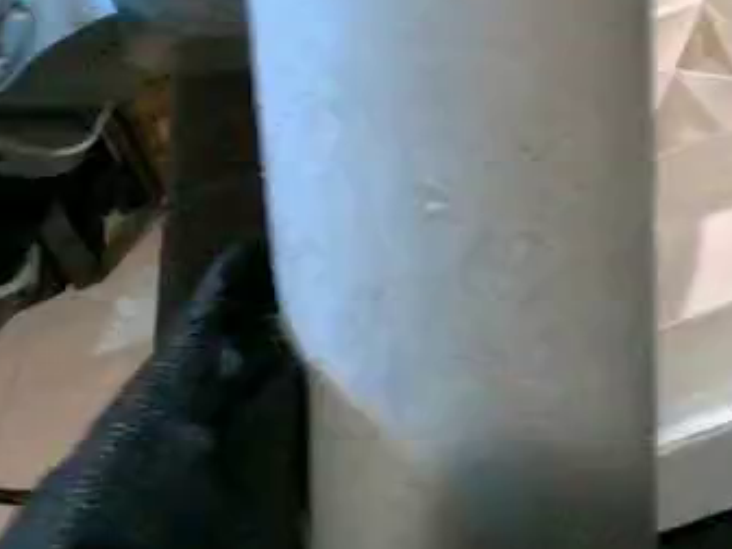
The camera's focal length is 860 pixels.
Compute the depth of point (428, 478) in camera coordinates. Reply in plain English.
Close to 3.1 inches.

Find the real distance, not the image one, between the leg at (462, 144) and point (478, 201). Reply in plain English.
About 0.2 inches apart.

Looking at this photo, what's the depth of the leg at (462, 144)? Reply in plain English.
Somewhere near 2.9 inches.

